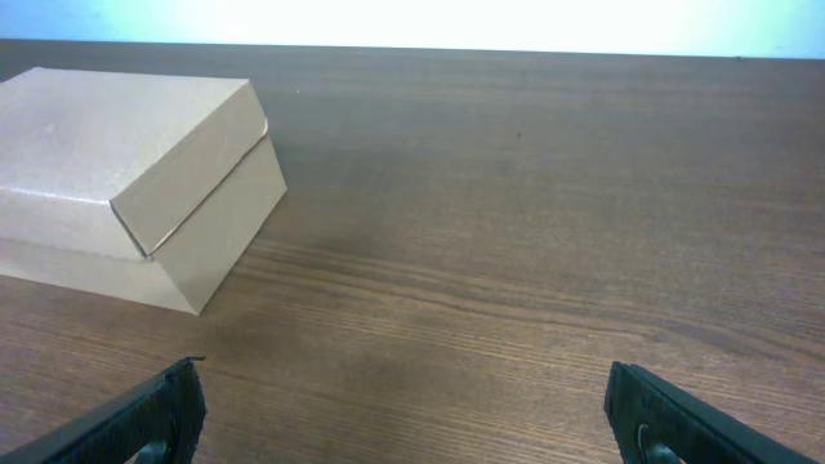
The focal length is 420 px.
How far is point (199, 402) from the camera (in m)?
0.093
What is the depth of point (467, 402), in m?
0.223
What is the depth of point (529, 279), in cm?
27.9
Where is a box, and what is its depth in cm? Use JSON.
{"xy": [145, 187], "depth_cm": 21.9}
